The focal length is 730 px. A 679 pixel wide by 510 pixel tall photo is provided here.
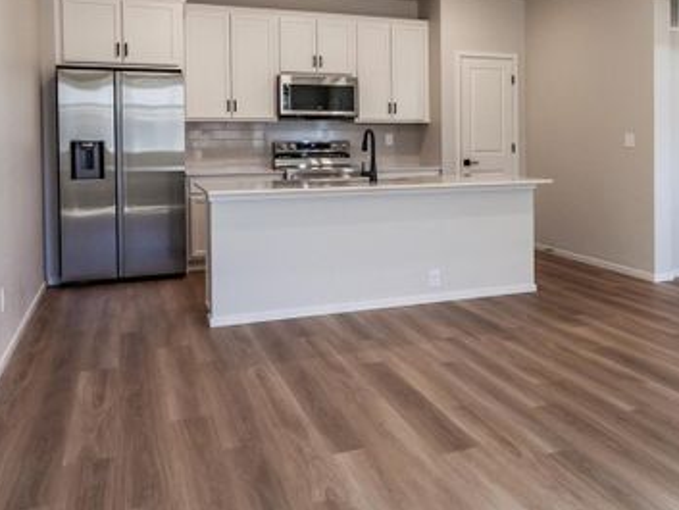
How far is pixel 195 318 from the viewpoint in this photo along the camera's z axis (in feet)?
17.2

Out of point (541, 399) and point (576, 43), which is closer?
point (541, 399)

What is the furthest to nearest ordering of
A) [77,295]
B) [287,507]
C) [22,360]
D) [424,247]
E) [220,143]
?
[220,143] > [77,295] > [424,247] > [22,360] > [287,507]

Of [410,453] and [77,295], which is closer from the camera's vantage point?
[410,453]

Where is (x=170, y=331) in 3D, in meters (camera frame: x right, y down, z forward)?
(-0.98, 0.45, 4.92)

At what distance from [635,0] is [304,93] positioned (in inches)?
127

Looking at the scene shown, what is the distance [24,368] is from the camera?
4317 millimetres

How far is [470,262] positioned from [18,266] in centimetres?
291

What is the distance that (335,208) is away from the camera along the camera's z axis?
5.12 meters

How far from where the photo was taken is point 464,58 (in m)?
7.27

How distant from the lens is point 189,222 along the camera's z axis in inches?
278

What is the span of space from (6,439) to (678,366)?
3010mm

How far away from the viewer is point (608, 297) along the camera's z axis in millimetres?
5210

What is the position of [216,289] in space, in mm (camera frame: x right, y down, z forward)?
(-726, 202, 4998)

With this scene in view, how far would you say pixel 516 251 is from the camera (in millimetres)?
5523

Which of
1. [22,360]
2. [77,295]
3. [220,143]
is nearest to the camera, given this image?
[22,360]

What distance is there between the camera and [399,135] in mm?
7938

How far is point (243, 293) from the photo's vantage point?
16.5 feet

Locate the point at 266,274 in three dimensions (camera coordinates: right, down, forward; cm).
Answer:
(-43, 11, 507)

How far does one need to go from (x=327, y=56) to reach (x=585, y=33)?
2.56 m

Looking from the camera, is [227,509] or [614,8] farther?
[614,8]

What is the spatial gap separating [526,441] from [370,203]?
8.75ft

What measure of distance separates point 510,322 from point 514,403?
1.48m
